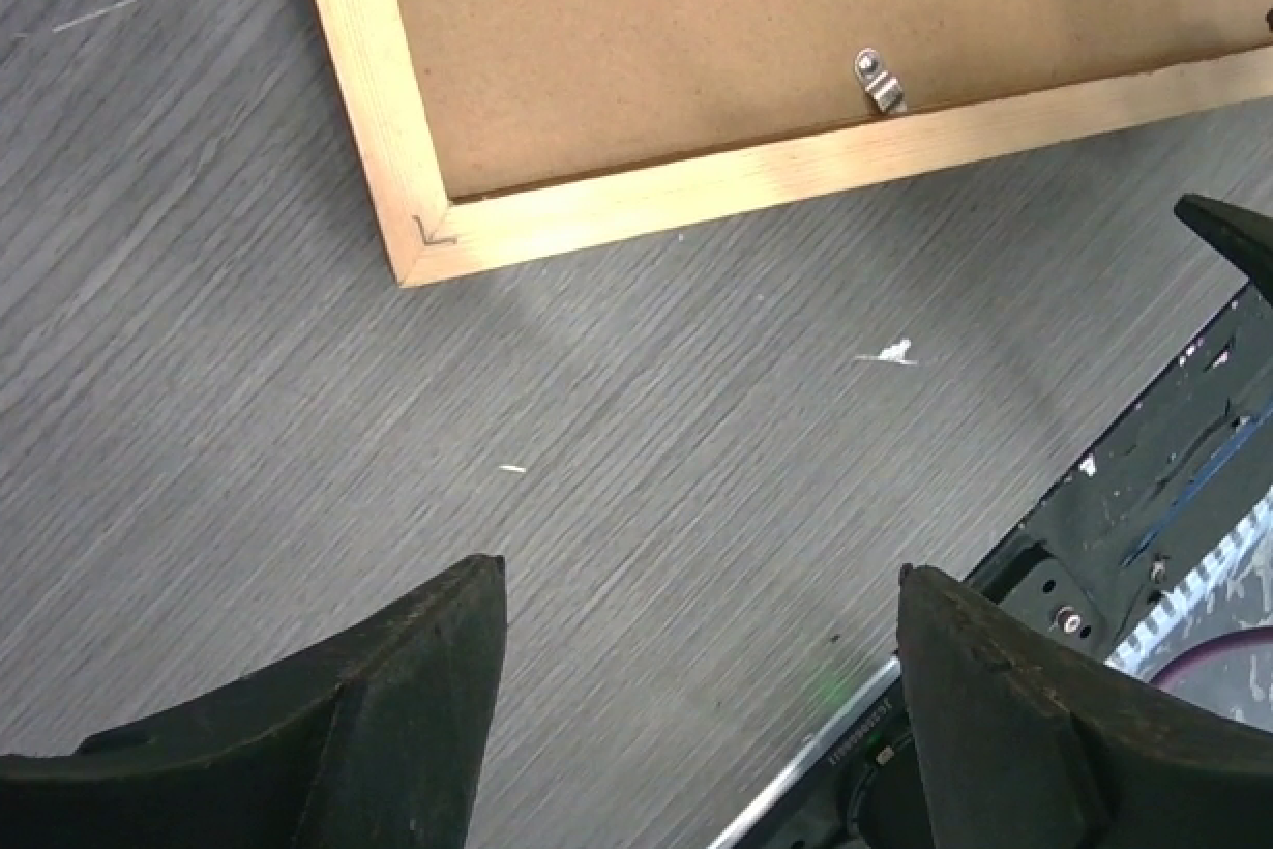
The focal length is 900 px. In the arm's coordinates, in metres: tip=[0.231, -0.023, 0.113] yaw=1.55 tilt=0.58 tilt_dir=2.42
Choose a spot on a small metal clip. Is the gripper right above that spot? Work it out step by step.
Small metal clip: pixel (876, 77)
Going straight down, the gripper lands at: (551, 380)
Offset right in the image ≈ 0.087 m
Offset up in the image ≈ 0.072 m
Image right, in the arm's axes = (cos(yaw), sin(yaw)) = (cos(1.55), sin(1.55)) = (0.021, 1.000)
Image up, in the arm's axes = (-sin(yaw), cos(yaw)) = (-1.000, 0.021)
Move = offset right · image right + offset up · image up = 0.087 · (0.021, 1.000) + 0.072 · (-1.000, 0.021) = (-0.070, 0.089) m
Target = tip + move = (0.231, -0.023) + (-0.070, 0.089) = (0.161, 0.066) m
Distance to move = √((-0.070)² + 0.089²) = 0.113 m
Lined up (within 0.02 m)? 0.113 ≥ 0.02, so no
